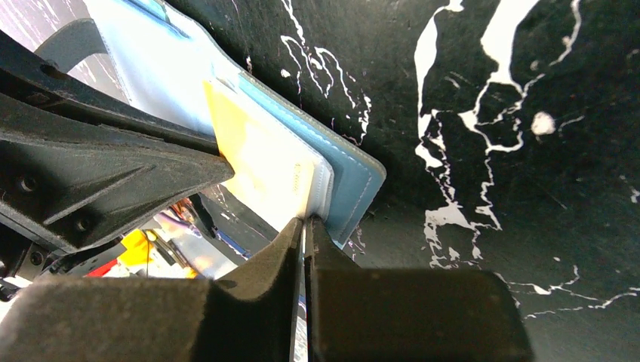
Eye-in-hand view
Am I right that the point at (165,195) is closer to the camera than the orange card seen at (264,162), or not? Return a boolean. False
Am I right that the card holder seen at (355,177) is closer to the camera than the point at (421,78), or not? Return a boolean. False
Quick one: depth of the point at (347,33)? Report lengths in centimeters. 7.9cm
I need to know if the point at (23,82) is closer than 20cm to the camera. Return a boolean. True
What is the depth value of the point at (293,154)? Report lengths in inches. 4.7in
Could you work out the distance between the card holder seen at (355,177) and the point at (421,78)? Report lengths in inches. 1.7in
